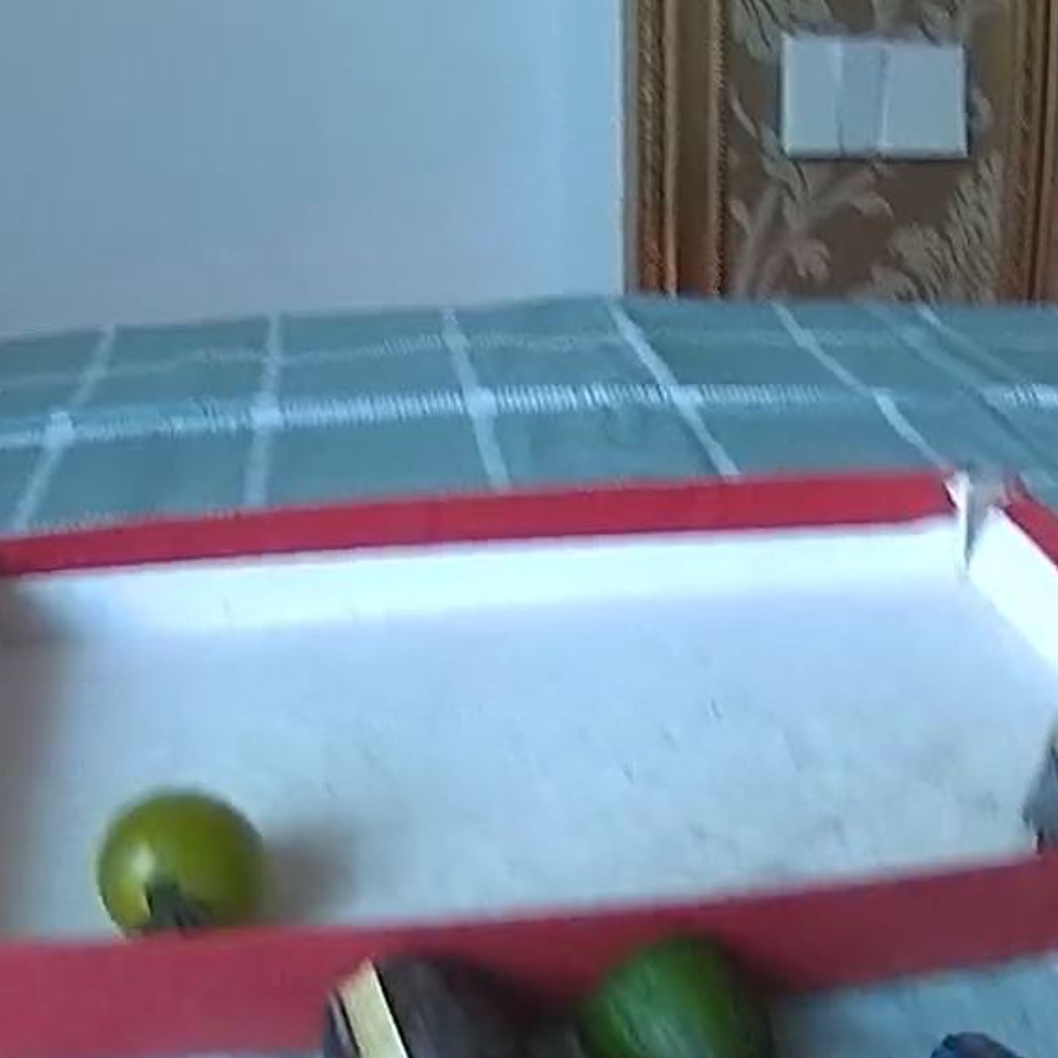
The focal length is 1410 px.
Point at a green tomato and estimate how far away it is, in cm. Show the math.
Position in the image: (183, 857)
Opposite edges: (97, 867), (260, 853)
Span in pixels = √((260 − 97)² + (867 − 853)²) = 164 px
Actual span ≈ 3.3 cm
Depth = focal length × actual span ÷ span in pixels = 1410 × 3.3 ÷ 164 = 28.4 cm
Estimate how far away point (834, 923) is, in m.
0.26
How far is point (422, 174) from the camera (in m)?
0.94
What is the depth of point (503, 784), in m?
0.34
